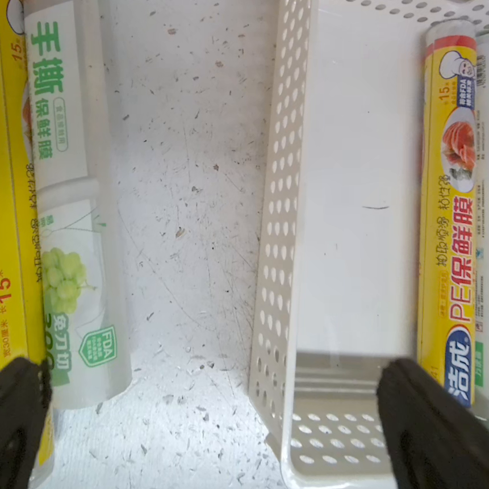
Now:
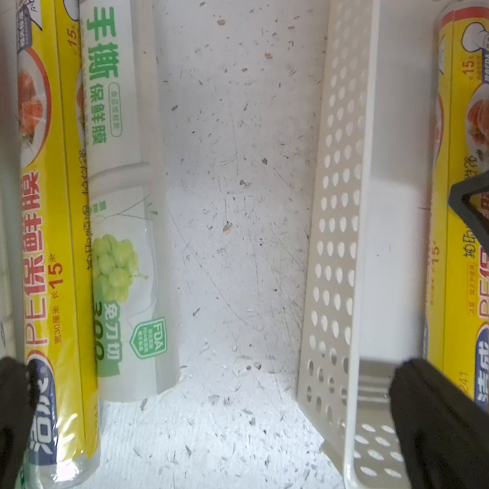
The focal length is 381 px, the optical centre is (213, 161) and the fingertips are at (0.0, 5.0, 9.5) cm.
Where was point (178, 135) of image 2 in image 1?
[130, 144]
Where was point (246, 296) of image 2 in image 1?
[199, 298]
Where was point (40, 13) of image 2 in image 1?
out of view
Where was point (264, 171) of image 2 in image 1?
[216, 177]
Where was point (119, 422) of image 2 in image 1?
[75, 427]
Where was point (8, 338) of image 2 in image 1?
out of view
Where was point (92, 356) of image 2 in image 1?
[44, 366]
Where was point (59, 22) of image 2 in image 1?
[3, 37]
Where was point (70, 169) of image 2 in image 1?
[17, 184]
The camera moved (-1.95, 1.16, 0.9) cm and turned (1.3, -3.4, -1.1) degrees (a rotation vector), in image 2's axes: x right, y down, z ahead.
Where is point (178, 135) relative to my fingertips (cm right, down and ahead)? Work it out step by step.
In image 1: (130, 144)
Lens distortion: small
Without the rotation = (130, 144) rotated by (-1.3, 3.4, 1.1) degrees = (154, 151)
Shift in x = 154 - 178 = -24 px
Pixels from centre = 154 - 213 = -59 px
Depth = (focal length * move right - pixels from centre * move ahead) / shift = (381 * (-1.95) - (-59) * 0.9) / (-24) = (-742.95 - (-53.1)) / (-24) = -689.85 / (-24) = 28.7 cm
Right of the camera = (x - centre x) * depth / focal length = (178 - 213) * 28.7 / 381 = -2.6 cm
Down from the camera = (y - centre y) * depth / focal length = (135 - 161) * 28.7 / 381 = -2.0 cm
Offset = (right, down, depth) - fingertips = (-2.6, -2.0, 28.7) - (0.0, 5.0, 9.5) = (-2.6, -7.0, 19.2) cm
If I closed now, would that point be between the fingertips? no
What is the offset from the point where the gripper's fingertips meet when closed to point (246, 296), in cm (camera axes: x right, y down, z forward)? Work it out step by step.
In image 1: (199, 298)
Lens distortion: small
Without the rotation = (199, 298) rotated by (-1.3, 3.4, 1.1) degrees = (219, 308)
Shift in x = 219 - 246 = -27 px
Pixels from centre = 219 - 213 = 6 px
Depth = (focal length * move right - pixels from centre * move ahead) / shift = (381 * (-1.95) - 6 * 0.9) / (-27) = (-742.95 - 5.4) / (-27) = -748.35 / (-27) = 27.7 cm
Right of the camera: about 2.4 cm
Down from the camera: about 9.2 cm
Offset = (right, down, depth) - fingertips = (2.4, 9.2, 27.7) - (0.0, 5.0, 9.5) = (2.4, 4.2, 18.2) cm
If I closed now, would that point be between the fingertips? no
